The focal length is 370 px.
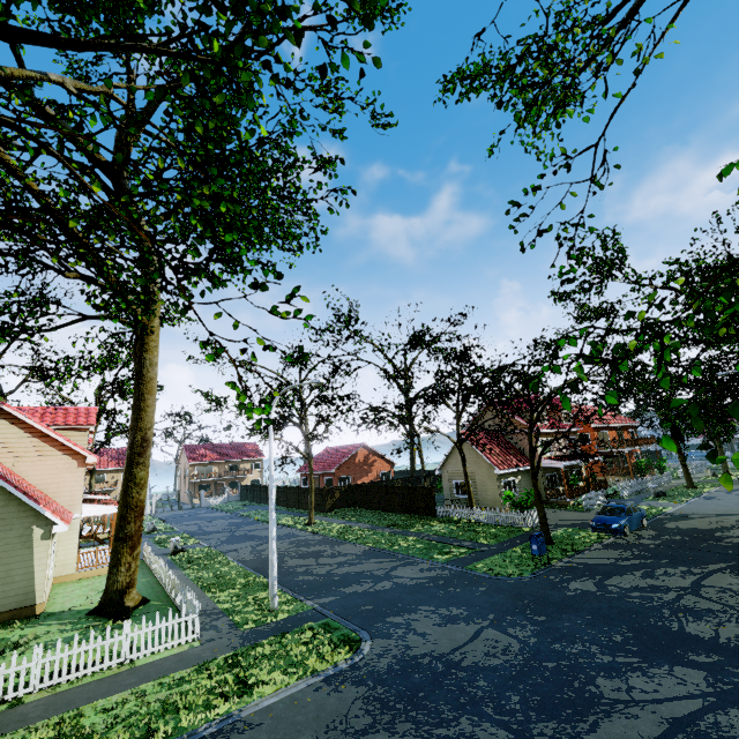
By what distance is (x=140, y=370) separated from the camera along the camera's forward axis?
16172 mm

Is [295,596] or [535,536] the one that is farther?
[535,536]

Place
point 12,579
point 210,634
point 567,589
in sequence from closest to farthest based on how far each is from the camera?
point 210,634
point 567,589
point 12,579

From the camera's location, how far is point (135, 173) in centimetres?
591

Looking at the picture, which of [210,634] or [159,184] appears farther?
[210,634]

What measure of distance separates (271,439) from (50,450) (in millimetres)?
14406

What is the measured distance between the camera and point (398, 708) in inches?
321

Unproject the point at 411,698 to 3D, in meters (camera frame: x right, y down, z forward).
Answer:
(0.97, 7.53, 8.47)

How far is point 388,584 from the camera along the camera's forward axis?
626 inches

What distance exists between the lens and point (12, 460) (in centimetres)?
1930

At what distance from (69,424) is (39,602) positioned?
9513mm

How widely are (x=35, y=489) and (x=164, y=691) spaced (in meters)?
15.0

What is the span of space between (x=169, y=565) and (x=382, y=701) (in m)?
18.4

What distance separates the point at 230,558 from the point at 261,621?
11.2 m

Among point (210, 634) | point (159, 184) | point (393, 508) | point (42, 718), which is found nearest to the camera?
point (159, 184)

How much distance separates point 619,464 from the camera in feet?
152

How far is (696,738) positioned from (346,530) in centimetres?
2311

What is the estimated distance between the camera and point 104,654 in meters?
11.4

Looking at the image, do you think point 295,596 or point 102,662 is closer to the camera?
point 102,662

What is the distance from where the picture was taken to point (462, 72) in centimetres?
1040

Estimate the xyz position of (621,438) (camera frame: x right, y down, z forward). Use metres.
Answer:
(35.76, 9.74, 52.38)

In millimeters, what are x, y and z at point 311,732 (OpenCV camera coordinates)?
(-1207, 7517, 7648)

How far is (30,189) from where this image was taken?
12.5 metres
